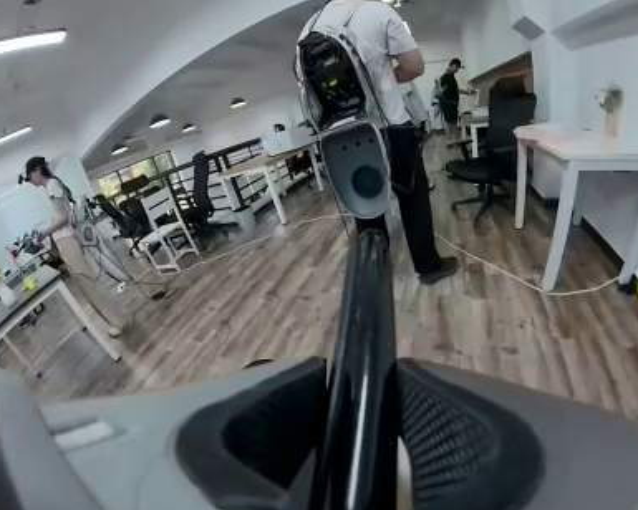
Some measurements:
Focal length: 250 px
Prompt: please estimate depth for the surface at (168, 322)
Answer in cm. Round it. Digits only.
Response: 198

Prompt: I want to know how far the surface at (267, 305) is from the surface at (479, 121). Answer in cm. Round it. Digits only.
Response: 288

Prompt: What depth does the camera see the surface at (267, 305) at? Answer in cm. Round it. Digits only.
Response: 181

Prompt: From where the camera stands, is the surface at (328, 234) or the surface at (206, 214) closer?
Response: surface at (328, 234)

Prompt: In terms of depth, which comes first from the camera: the surface at (479, 121) or the surface at (199, 221)?
Response: surface at (479, 121)

Prompt: Find out if the surface at (506, 204) is farther than 100 cm from the camera
Response: yes

Prompt: Distance between the surface at (506, 204) and the surface at (199, 221) please
Answer in cm. Round it. Digits only.
Response: 372

